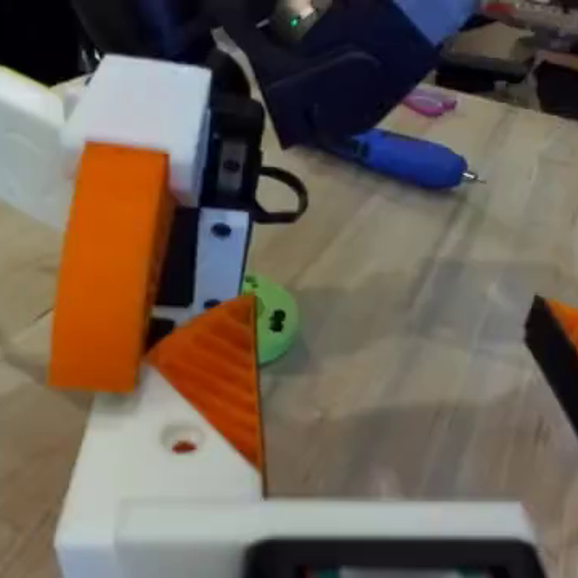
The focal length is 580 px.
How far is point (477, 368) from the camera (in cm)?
42.3
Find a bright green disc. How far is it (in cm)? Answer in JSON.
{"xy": [278, 321], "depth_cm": 40.8}
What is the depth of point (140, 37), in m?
0.286
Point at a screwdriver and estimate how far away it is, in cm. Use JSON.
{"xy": [402, 158], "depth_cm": 62.5}
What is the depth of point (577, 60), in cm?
170.5
